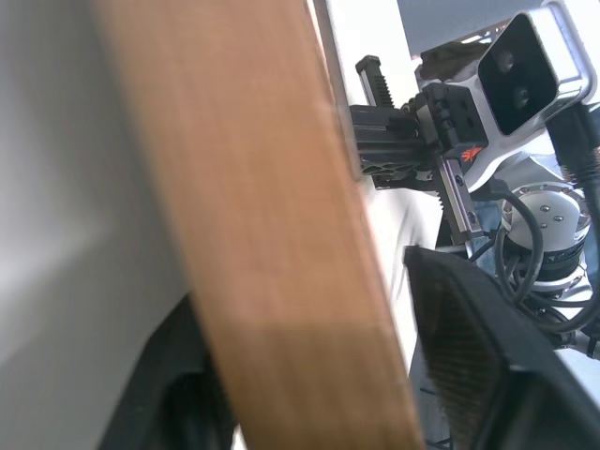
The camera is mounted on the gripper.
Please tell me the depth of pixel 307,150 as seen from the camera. 5.6 centimetres
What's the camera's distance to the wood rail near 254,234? 5.7 centimetres
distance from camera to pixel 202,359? 6.1 centimetres
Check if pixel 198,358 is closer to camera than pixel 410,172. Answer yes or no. yes
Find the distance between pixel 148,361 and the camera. 6.1 centimetres
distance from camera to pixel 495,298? 6.7 centimetres
